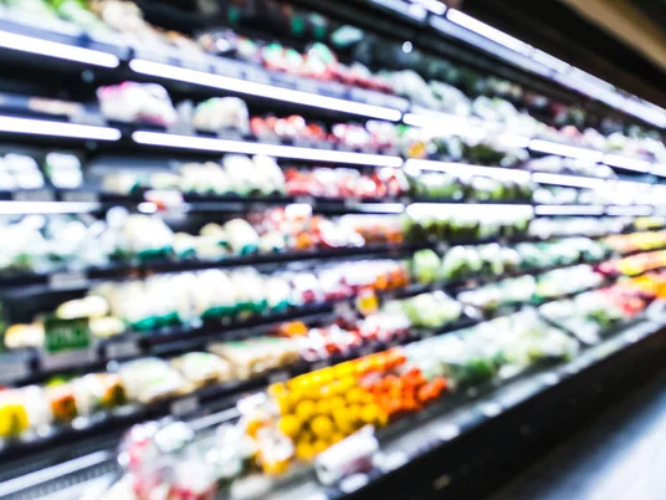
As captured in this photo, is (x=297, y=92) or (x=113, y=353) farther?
(x=297, y=92)

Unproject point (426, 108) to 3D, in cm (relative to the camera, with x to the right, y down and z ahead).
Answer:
(46, -69, 268)

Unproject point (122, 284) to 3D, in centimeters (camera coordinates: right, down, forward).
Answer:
(-71, 11, 184)

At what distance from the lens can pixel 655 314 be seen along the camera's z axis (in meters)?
4.97

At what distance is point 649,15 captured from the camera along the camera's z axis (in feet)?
13.4

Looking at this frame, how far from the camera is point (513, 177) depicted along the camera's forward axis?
11.9 ft

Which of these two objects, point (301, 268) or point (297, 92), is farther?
point (301, 268)

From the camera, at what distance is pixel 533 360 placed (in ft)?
11.1

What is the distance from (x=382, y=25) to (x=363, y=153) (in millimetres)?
543

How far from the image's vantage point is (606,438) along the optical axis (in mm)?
3229

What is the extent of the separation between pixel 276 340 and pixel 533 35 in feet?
6.79

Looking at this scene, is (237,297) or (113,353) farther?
(237,297)

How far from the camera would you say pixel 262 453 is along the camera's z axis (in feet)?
6.53

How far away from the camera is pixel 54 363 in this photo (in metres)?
1.49

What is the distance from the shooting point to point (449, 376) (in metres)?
2.80

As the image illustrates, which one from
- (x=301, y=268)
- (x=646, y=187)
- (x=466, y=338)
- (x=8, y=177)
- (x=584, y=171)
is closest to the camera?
(x=8, y=177)

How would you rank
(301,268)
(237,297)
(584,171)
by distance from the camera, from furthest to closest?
(584,171)
(301,268)
(237,297)

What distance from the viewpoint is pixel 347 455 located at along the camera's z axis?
81.0 inches

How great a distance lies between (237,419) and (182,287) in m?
0.65

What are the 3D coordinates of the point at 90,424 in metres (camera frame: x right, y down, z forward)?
(-0.69, 0.49, 1.55)

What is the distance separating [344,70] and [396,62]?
0.66 m

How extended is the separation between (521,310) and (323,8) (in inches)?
90.9

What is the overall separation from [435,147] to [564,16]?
3.69ft
